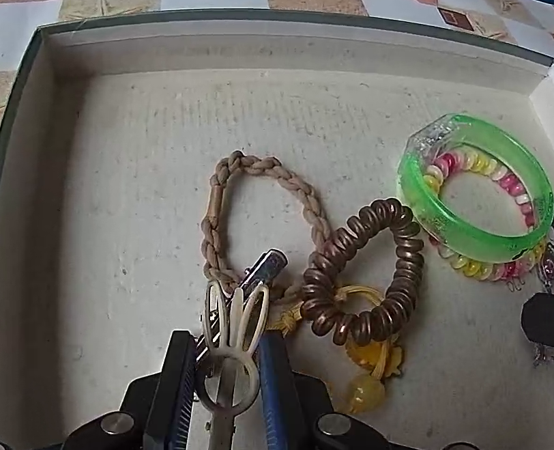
> Determine whether the spot at pixel [250, 317] or the spot at pixel [132, 148] is closer to the camera.
spot at pixel [250, 317]
> Estimate the distance from the camera to the spot at pixel [50, 354]. (Unit: centimetres) Number only.
12.7
> When you look at this photo, can you tell me which of the two, the spot at pixel [296, 440] or the spot at pixel [522, 105], is positioned farther away from the camera that took it?
spot at pixel [522, 105]
> Find the depth of the spot at pixel [263, 71]. (Unit: centimetres) Number only.
19.6
> Estimate the camera's range to the spot at pixel [211, 240]. (Unit: centimetres) Number only.
14.6
